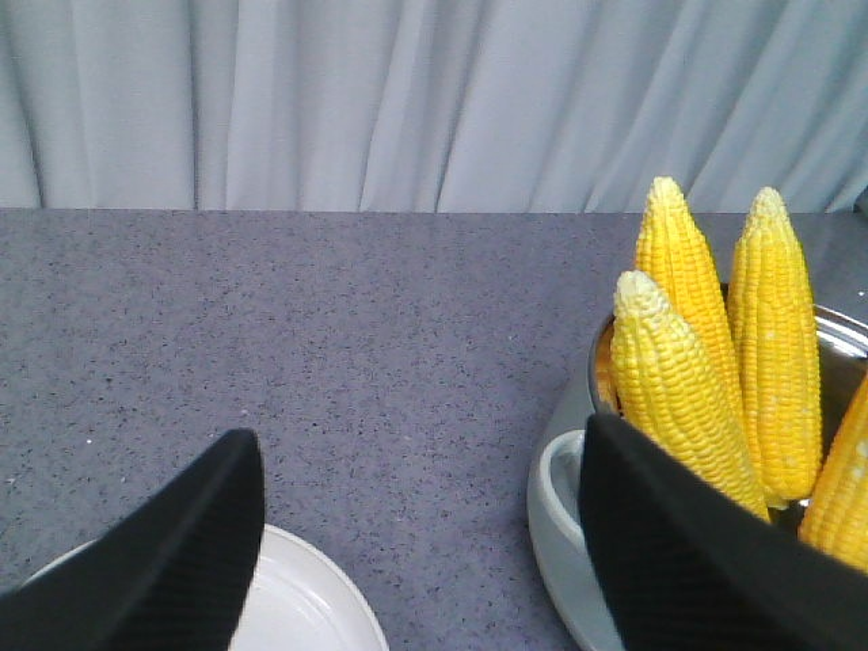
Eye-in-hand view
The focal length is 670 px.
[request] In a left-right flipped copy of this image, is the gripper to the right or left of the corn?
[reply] Right.
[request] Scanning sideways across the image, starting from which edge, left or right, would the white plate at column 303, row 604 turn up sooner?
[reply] Left.
